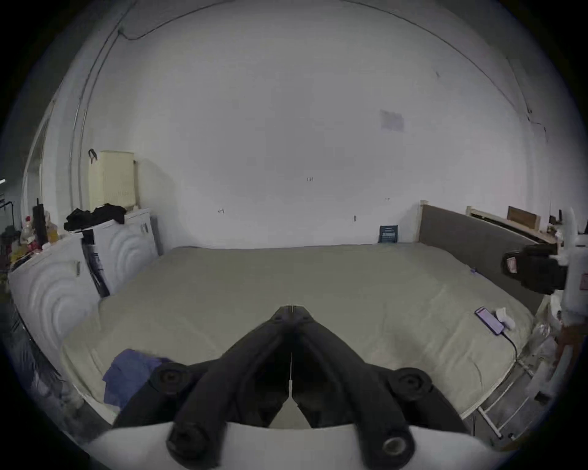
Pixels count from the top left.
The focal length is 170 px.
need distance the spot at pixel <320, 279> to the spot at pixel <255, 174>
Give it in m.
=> 0.811
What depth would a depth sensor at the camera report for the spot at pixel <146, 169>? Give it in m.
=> 1.041
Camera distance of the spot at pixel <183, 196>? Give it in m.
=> 1.137
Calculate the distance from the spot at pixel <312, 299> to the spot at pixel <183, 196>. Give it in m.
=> 1.179
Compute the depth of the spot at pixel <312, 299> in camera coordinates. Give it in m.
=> 0.640
